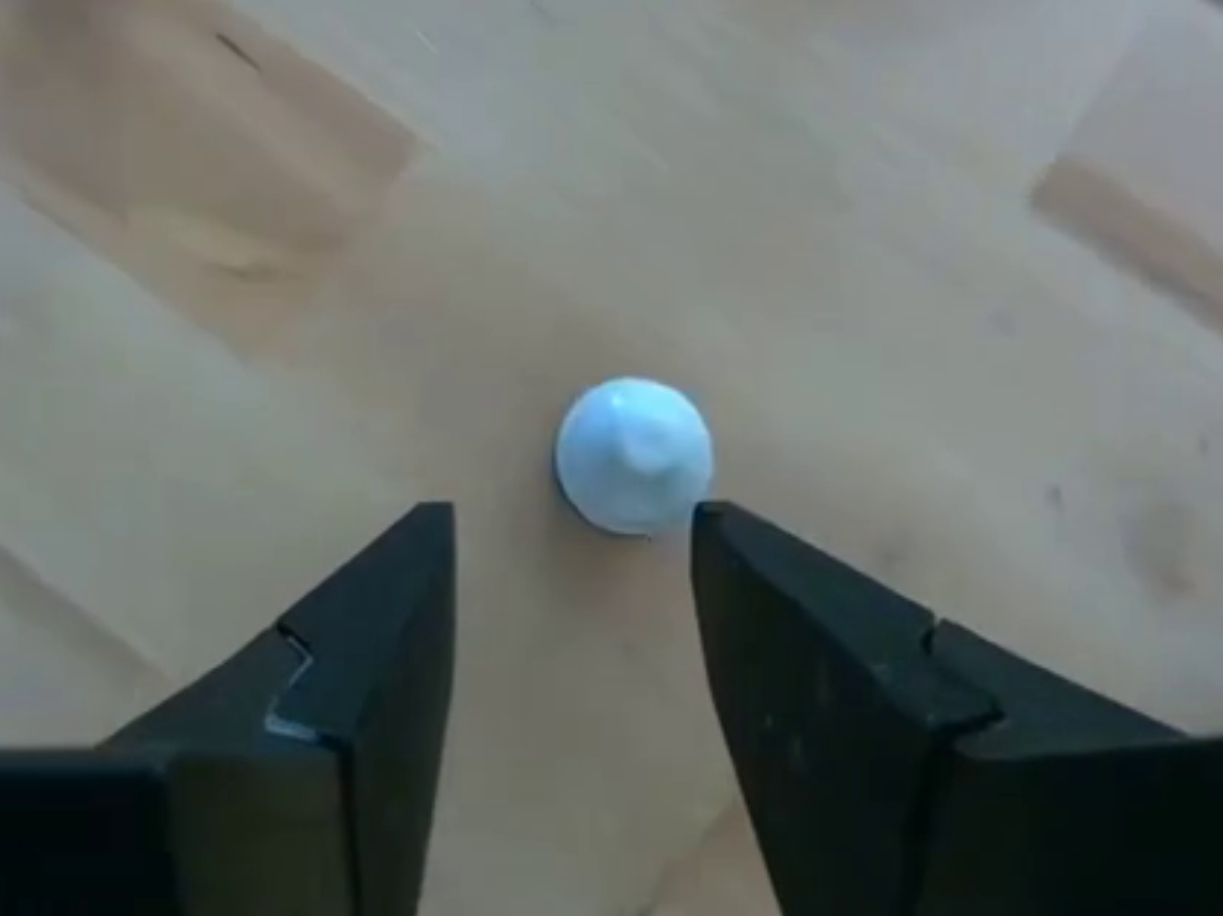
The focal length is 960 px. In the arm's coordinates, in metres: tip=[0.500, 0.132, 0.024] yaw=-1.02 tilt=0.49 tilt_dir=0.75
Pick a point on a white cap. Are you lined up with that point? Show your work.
White cap: at (634, 450)
Going straight down, the gripper lands at: (595, 546)
Offset right in the image ≈ 0.006 m
Offset up in the image ≈ 0.013 m
Image right, in the arm's axes = (cos(yaw), sin(yaw)) = (cos(-1.02), sin(-1.02)) = (0.523, -0.852)
Image up, in the arm's axes = (-sin(yaw), cos(yaw)) = (0.852, 0.523)
Move = offset right × image right + offset up × image up = 0.006 × (0.523, -0.852) + 0.013 × (0.852, 0.523) = (0.014, 0.002) m
Target = tip + move = (0.500, 0.132) + (0.014, 0.002) = (0.514, 0.134) m
Distance to move = √(0.014² + 0.002²) = 0.014 m
Lined up (within 0.02 m)? 0.014 < 0.02, so yes
